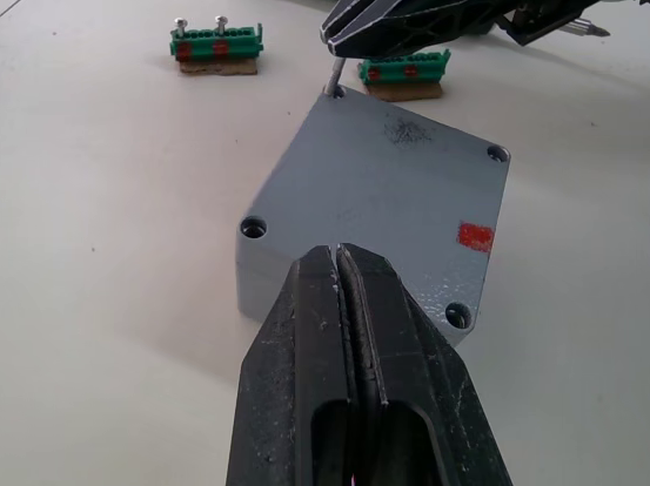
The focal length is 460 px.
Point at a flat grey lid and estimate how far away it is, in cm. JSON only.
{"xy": [396, 196], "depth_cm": 14.8}
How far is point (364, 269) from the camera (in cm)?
7.9
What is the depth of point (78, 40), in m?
0.251
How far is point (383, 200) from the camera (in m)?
0.146
